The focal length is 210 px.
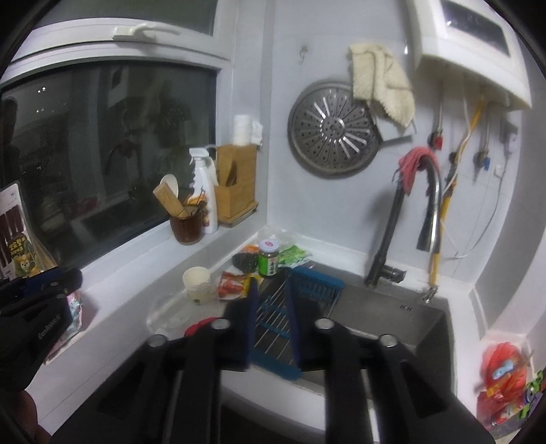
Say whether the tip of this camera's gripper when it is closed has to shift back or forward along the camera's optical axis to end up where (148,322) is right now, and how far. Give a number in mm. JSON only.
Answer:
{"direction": "forward", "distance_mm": 294}

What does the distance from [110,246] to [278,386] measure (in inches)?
21.30

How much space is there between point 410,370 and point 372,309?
2.236 feet

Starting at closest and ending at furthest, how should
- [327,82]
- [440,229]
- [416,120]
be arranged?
[440,229] < [416,120] < [327,82]

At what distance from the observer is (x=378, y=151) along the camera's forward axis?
1.814 ft

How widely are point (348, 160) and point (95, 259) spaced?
783 millimetres

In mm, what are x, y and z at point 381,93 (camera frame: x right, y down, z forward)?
(287, -362, 409)

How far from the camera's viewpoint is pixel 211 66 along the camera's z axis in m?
0.505

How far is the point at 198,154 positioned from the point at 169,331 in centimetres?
48.2

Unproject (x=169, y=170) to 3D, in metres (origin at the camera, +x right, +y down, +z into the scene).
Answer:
(-0.318, -0.191, 0.579)

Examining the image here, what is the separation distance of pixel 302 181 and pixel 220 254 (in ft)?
1.227

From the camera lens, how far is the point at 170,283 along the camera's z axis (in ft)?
1.578

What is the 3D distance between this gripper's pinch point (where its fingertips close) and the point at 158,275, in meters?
0.432

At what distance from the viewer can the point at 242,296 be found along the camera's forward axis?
1.865ft

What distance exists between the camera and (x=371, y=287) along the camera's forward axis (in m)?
0.616

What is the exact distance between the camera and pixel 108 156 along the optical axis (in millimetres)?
385

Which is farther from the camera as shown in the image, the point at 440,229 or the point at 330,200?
the point at 330,200

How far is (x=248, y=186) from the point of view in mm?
699

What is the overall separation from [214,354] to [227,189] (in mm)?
567

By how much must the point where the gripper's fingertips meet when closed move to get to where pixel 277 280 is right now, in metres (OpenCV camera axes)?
(0.018, 0.120, 0.539)

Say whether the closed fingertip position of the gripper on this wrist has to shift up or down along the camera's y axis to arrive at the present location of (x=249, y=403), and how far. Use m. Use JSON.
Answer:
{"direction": "down", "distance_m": 0.314}

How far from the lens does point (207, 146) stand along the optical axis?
67.2 centimetres

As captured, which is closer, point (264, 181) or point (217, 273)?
point (217, 273)

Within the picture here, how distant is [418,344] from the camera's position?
1.856ft

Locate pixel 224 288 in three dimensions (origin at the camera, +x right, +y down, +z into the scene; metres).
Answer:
(-0.141, 0.168, 0.592)

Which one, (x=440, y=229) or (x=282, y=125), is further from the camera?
(x=282, y=125)

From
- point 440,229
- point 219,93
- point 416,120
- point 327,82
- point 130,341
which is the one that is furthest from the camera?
point 219,93
